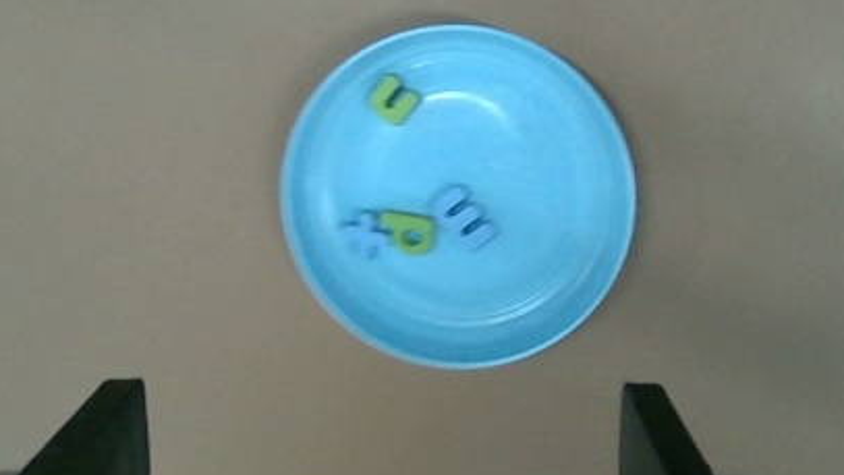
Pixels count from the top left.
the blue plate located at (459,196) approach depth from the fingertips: 305 millimeters.
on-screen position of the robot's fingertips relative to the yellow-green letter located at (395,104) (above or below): Below.
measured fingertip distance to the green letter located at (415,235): 317 millimeters.
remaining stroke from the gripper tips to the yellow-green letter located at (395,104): 307 millimeters.
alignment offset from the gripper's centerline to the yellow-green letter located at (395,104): Left by 13 millimeters, up by 47 millimeters.
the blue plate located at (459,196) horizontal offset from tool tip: Right by 25 millimeters.
